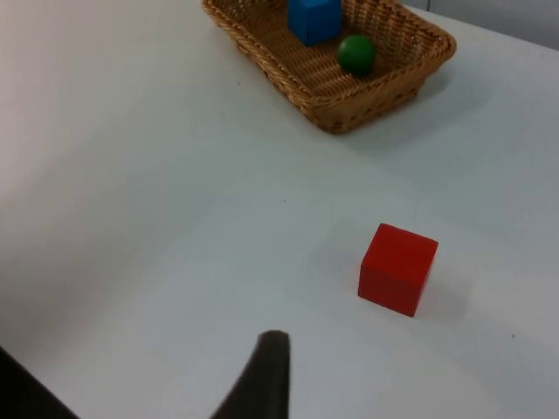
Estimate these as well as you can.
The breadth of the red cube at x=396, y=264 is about 49mm.
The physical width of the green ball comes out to 42mm.
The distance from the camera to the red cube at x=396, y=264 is 418mm.
